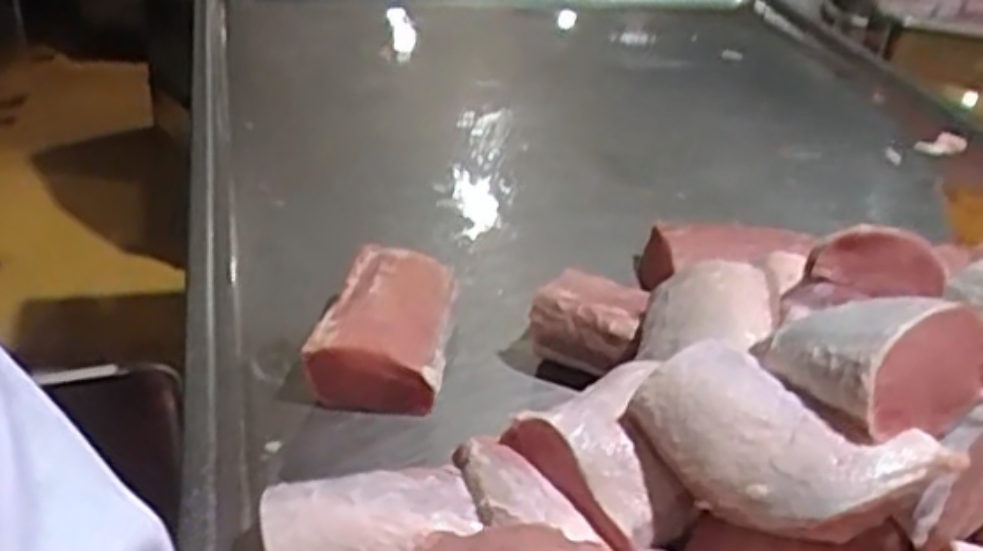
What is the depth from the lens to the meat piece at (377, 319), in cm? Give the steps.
Opposite edges: (379, 245), (380, 414)
Actual span parallel to the image plane ~ 16.0 cm
Span in pixels = sqrt((380 - 379)**2 + (414 - 245)**2) = 169 px
Focal length ~ 1040 px
Distance from the camera = focal length * actual span / span in pixels = 1040 * 16.0 / 169 = 98.5 cm
